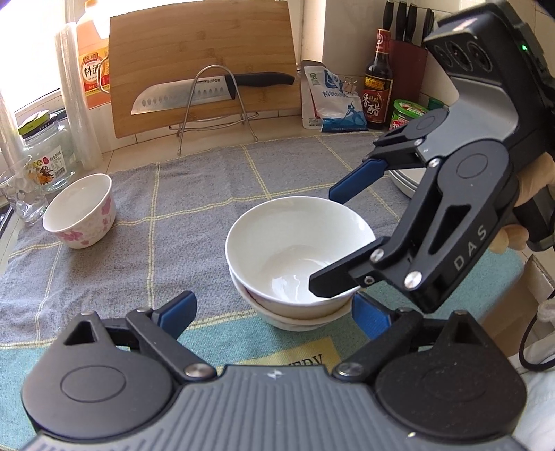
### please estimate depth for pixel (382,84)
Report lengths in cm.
46.8 centimeters.

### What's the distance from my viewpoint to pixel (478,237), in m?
0.076 meters.

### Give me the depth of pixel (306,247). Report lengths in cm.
21.3 centimeters.

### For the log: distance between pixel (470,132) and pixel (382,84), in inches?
18.7 inches.

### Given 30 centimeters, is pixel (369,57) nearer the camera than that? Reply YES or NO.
NO.

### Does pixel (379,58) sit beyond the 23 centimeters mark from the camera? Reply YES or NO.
YES.

